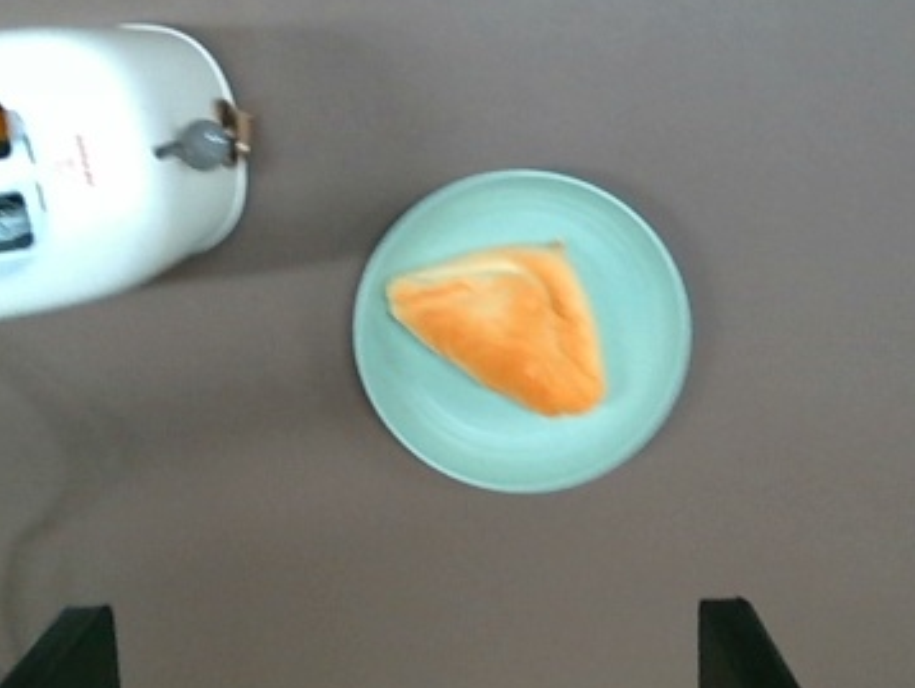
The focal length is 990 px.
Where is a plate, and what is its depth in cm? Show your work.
Position in the image: (458, 425)
Opposite edges: (353, 331), (691, 331)
Size in pixels = 691 - 353 = 338 px
Physical size ~ 20.4 cm
Distance from the camera = focal length * physical size / size in pixels = 990 * 20.4 / 338 = 59.8 cm
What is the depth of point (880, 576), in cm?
64.3
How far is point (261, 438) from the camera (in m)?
0.632
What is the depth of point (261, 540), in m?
0.646
